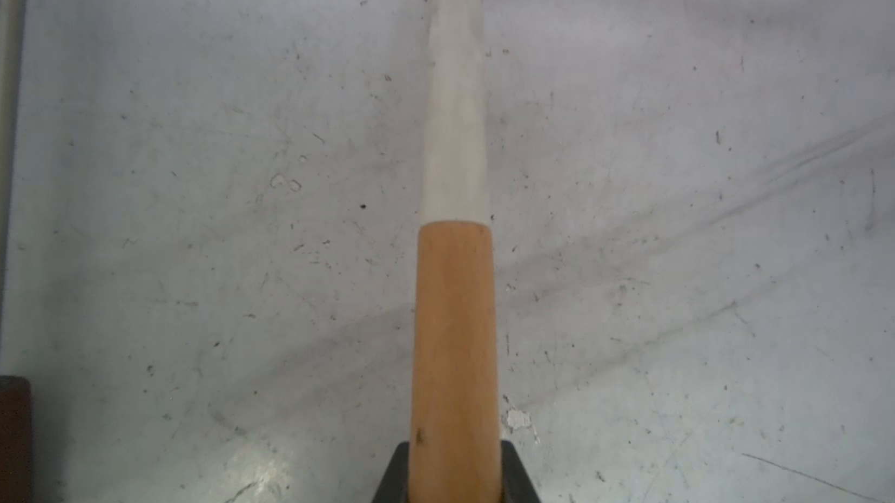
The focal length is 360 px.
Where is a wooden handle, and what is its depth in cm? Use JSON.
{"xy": [454, 430], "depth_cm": 7.6}
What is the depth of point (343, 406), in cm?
11.2
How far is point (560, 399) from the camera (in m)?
0.13
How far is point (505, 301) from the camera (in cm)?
12.3
